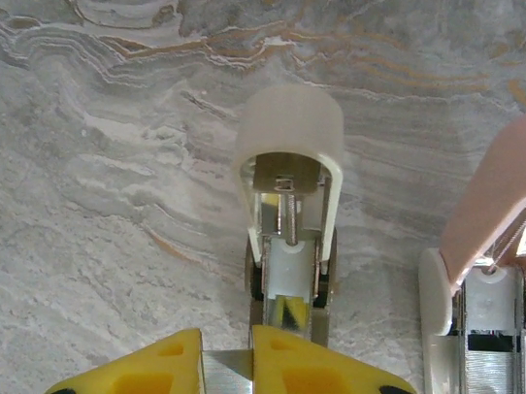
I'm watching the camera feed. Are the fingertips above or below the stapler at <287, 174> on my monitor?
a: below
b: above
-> a
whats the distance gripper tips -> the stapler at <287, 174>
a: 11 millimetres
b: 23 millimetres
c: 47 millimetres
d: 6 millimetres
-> c
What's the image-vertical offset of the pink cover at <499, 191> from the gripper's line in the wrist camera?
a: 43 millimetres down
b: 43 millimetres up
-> b
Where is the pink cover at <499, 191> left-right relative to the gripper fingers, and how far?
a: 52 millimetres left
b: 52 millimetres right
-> b
